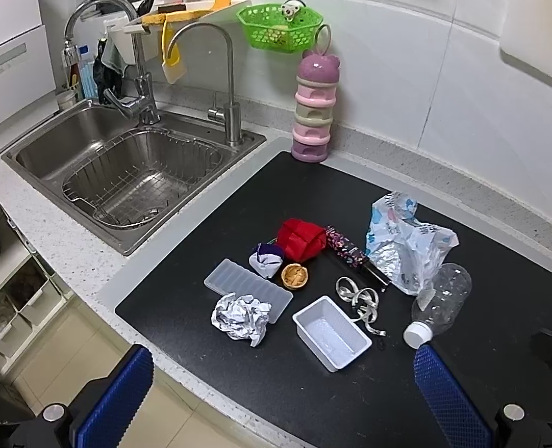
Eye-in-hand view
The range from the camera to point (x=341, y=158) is 639 millimetres.
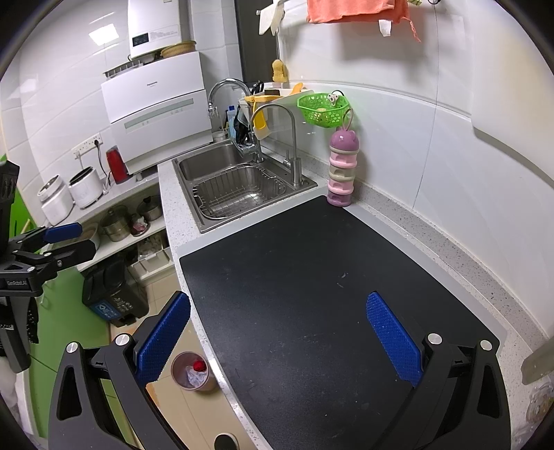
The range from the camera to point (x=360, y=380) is 261 millimetres.
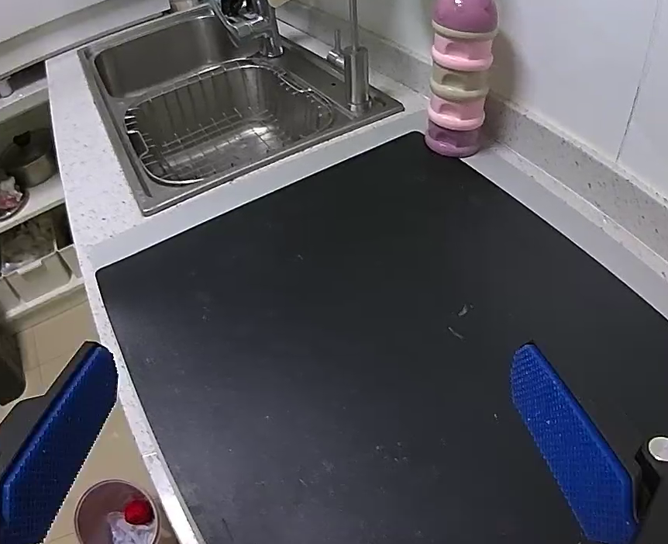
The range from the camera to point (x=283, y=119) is 819 millimetres.
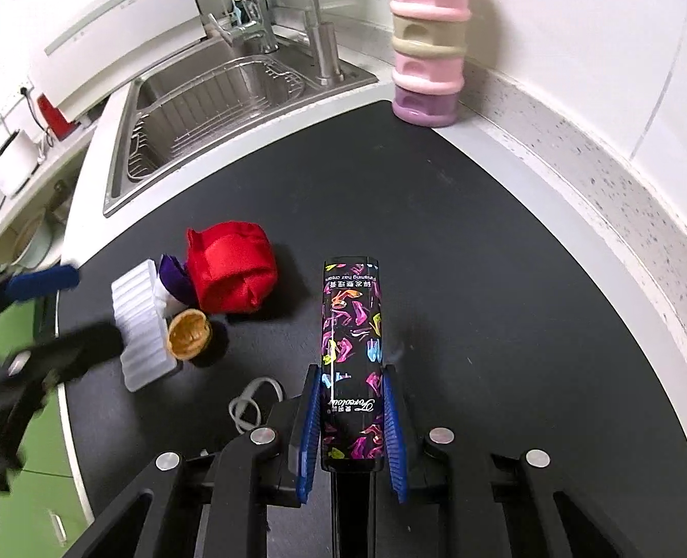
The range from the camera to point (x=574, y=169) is 223 millimetres.
